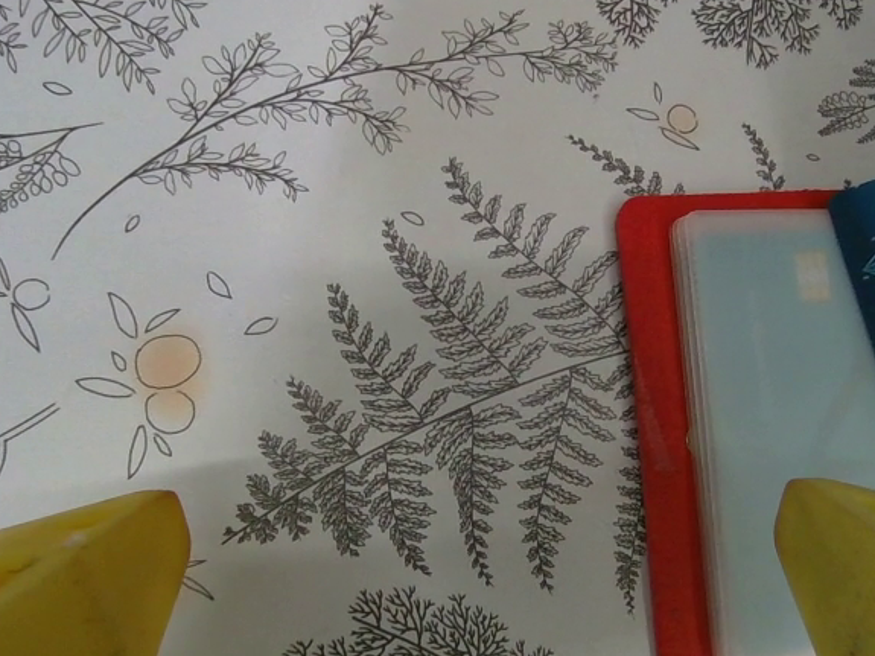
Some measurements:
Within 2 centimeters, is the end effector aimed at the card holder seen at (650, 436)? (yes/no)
No
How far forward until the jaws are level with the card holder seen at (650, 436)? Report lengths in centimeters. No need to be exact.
3 centimeters
